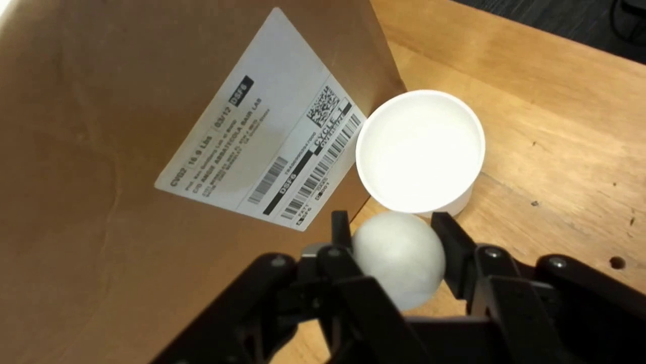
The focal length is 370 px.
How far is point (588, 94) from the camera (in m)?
0.317
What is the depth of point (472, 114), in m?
0.242
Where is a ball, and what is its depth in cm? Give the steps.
Pixel: (397, 249)
Edges: (368, 220), (436, 290)
Apparent span = √((436 − 368)² + (290 − 220)²) = 98 px
Real span ≈ 3.8 cm
Distance from the camera = focal length × real span / apparent span = 370 × 3.8 / 98 = 14.3 cm
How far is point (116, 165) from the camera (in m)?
0.155
